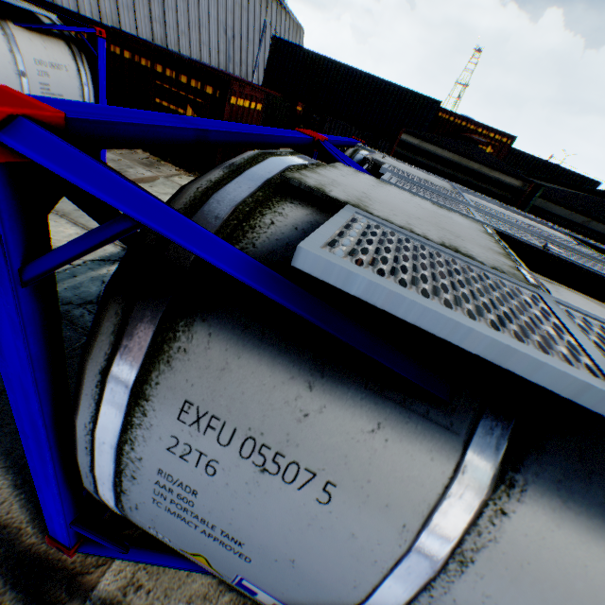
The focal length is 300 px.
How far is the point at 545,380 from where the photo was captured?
71cm

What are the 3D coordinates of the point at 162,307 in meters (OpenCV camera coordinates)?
(-0.55, 0.02, 1.18)

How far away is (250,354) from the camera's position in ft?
3.71

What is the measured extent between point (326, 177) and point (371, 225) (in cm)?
70

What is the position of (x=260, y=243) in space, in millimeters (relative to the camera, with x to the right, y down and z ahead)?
(-174, -244, 1250)

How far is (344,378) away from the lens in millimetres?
1102

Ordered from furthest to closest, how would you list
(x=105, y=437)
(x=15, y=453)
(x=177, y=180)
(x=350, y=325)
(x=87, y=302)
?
(x=177, y=180) > (x=87, y=302) > (x=15, y=453) > (x=105, y=437) > (x=350, y=325)

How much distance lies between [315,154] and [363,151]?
1.34 metres

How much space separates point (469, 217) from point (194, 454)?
8.09ft

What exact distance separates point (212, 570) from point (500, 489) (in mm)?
1638

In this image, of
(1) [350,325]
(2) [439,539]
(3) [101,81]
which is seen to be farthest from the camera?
(3) [101,81]

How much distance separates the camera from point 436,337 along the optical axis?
1.14 meters

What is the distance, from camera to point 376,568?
1.14 meters

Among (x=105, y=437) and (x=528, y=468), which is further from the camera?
(x=105, y=437)

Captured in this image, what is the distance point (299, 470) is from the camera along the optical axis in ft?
3.70

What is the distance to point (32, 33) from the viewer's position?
6.03 m

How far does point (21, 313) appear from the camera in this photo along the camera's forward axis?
1044 millimetres

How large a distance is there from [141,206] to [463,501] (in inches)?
54.7

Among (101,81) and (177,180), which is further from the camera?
(177,180)

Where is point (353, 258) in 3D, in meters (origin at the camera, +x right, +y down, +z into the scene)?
(0.14, -0.12, 0.84)

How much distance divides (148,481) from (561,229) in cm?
649

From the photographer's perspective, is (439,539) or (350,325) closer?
(350,325)

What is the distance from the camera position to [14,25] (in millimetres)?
5770
